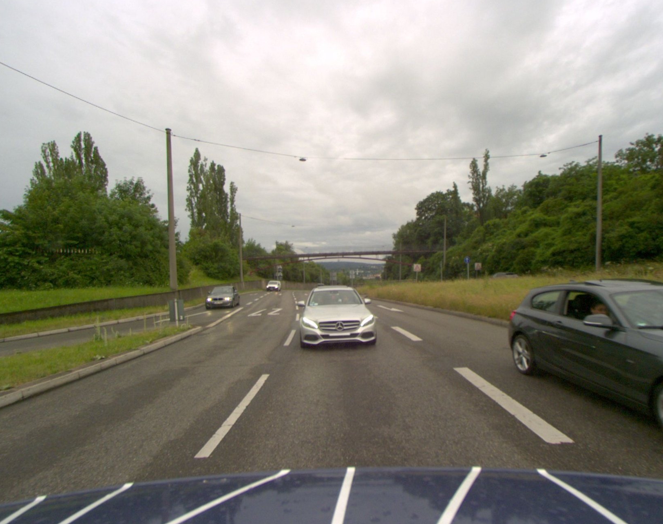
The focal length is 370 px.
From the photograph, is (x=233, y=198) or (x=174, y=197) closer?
(x=174, y=197)

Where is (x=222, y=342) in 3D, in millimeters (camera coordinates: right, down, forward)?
(-3164, 2393, 10989)

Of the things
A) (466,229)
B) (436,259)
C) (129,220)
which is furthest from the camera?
(466,229)

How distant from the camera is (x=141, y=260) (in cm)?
2851

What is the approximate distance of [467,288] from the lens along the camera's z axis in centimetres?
1916

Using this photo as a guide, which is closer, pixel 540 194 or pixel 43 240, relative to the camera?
pixel 43 240

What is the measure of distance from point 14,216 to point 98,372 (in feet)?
82.3

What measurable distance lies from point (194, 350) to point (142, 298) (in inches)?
560

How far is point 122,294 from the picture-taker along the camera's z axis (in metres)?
22.5

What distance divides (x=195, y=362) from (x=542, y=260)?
37.8 meters

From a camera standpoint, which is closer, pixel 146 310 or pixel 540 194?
pixel 146 310

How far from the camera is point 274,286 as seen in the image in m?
64.7

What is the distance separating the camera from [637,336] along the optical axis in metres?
3.91

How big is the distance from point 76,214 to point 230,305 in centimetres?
1362

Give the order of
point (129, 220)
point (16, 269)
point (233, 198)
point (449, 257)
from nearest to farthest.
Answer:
point (16, 269)
point (129, 220)
point (449, 257)
point (233, 198)

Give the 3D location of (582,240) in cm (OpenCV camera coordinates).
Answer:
(2276, -183, 3235)

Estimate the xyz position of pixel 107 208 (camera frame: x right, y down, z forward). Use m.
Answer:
(-16.54, -3.86, 28.98)

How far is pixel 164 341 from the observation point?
420 inches

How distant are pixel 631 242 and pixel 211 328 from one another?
28776 mm

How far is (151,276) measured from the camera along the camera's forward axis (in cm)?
2902

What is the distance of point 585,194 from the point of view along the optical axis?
1755 inches

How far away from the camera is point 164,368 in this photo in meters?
7.88

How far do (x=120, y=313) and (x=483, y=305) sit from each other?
17729 millimetres
